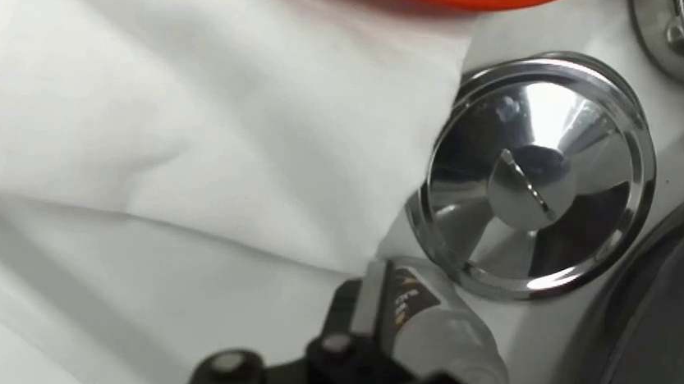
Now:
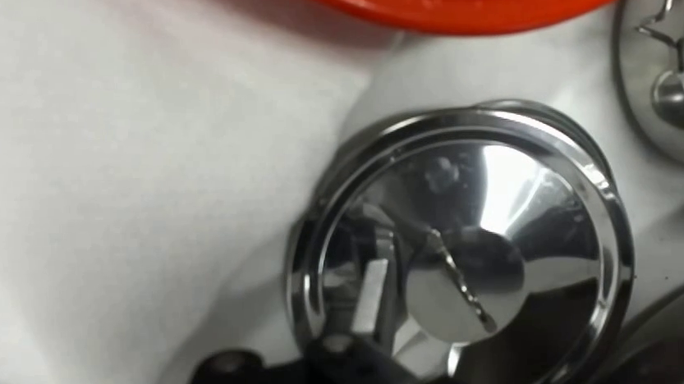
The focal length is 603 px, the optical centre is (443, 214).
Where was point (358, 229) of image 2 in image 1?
[450, 155]
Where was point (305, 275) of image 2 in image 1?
[419, 186]
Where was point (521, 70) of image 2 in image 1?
[559, 29]
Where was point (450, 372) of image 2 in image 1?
[525, 252]
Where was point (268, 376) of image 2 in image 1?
on the gripper
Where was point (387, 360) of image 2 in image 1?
on the gripper
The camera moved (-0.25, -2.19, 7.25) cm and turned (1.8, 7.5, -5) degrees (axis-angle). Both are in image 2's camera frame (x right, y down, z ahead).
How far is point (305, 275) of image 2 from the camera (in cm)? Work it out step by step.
Same point in image 1: (419, 186)
Lens distortion: small
Without the rotation = (419, 186) rotated by (-1.8, -7.5, 5) degrees = (341, 199)
Shift in y = 199 - 275 = -76 px
Pixels from centre = 199 - 214 = -15 px
Depth = (focal length * move down - pixels from centre * move ahead) / shift = (603 * (-2.19) - (-15) * 7.25) / (-76) = (-1320.57 - (-108.75)) / (-76) = -1211.82 / (-76) = 15.9 cm
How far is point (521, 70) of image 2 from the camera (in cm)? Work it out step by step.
Same point in image 1: (559, 29)
Lens distortion: small
Without the rotation = (559, 29) rotated by (-1.8, -7.5, 5) degrees = (493, 60)
Shift in x = 493 - 521 = -28 px
Pixels from centre = 493 - 443 = 50 px
Depth = (focal length * move right - pixels from centre * move ahead) / shift = (603 * (-0.25) - 50 * 7.25) / (-28) = (-150.75 - 362.5) / (-28) = -513.25 / (-28) = 18.3 cm
